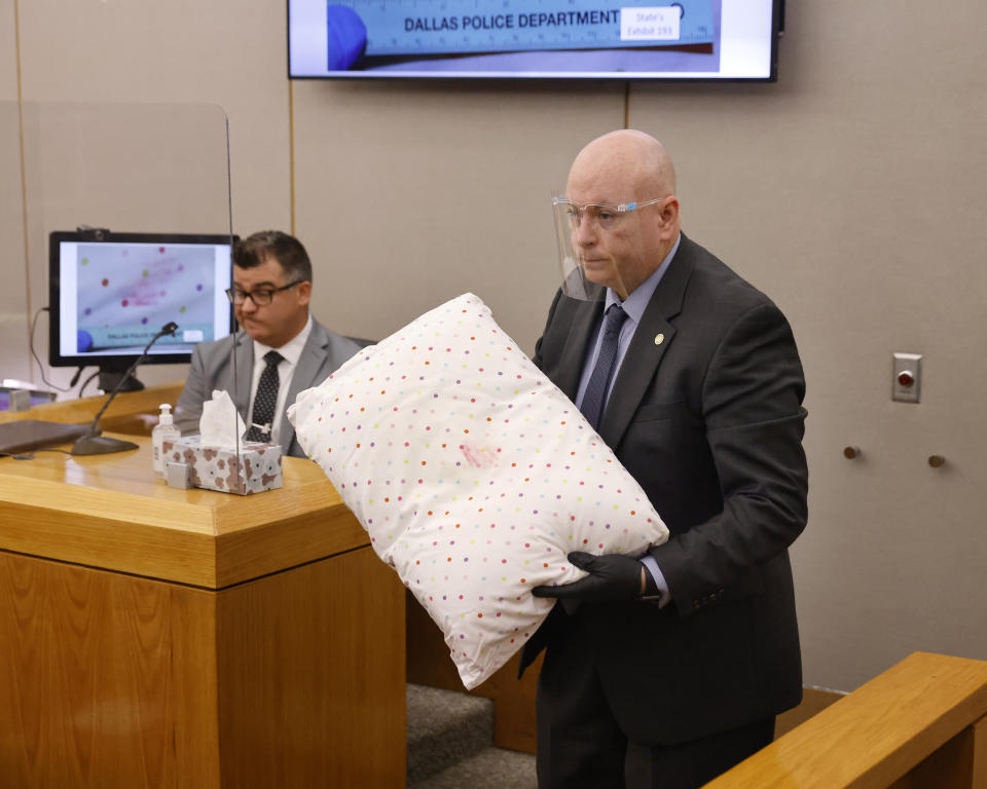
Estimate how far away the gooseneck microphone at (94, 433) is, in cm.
226.2
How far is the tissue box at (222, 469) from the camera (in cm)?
196.5
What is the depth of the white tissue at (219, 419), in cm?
198.2
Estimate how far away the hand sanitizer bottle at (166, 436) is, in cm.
205.9
